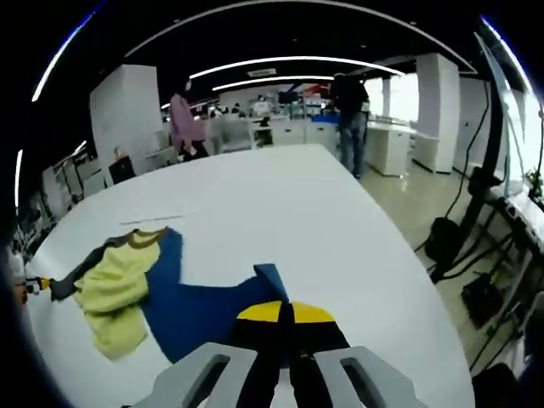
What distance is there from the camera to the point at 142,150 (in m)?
2.12

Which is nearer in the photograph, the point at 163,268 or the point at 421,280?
the point at 421,280

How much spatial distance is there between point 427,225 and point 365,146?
1.22 meters

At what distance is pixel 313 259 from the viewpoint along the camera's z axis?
0.26 metres

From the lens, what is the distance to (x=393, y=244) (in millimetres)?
256

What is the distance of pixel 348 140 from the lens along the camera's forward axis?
1921 millimetres

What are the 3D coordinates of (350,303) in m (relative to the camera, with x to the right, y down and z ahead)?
(0.084, 0.102, 0.192)

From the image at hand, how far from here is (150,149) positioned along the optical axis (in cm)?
216.0

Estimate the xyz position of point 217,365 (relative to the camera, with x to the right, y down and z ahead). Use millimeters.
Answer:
(-24, 56, 48)

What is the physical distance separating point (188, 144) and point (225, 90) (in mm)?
4037

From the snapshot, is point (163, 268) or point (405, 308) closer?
point (405, 308)

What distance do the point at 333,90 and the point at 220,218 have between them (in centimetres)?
220.4

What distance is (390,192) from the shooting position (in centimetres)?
196.9

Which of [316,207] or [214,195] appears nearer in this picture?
[316,207]

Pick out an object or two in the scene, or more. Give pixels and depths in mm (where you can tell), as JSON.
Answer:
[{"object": "crumpled yellow-green cloth", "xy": [115, 289]}, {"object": "thin pale flat sheet", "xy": [153, 219], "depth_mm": 392}]

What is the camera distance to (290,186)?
43.9cm

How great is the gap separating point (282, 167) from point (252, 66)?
212.27 inches

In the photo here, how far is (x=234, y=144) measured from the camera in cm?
207.2
